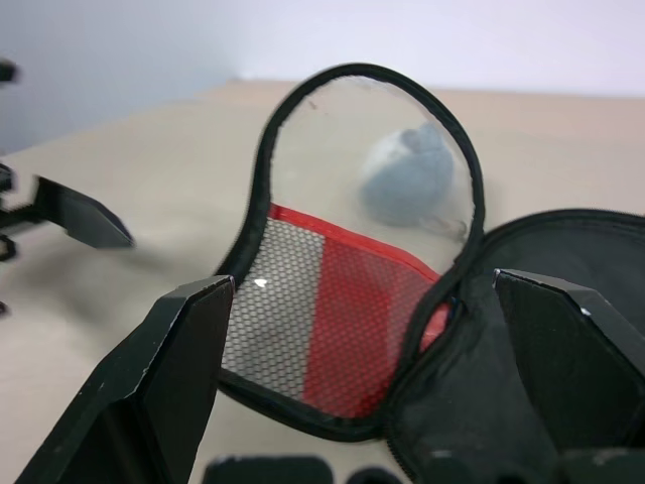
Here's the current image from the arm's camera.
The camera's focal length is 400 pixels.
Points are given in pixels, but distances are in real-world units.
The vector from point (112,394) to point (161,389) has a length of 8mm.
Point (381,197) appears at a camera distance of 282mm.
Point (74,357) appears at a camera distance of 235mm.
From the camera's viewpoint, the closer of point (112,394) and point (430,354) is point (112,394).
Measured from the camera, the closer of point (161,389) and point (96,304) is point (161,389).
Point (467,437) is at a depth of 166mm.
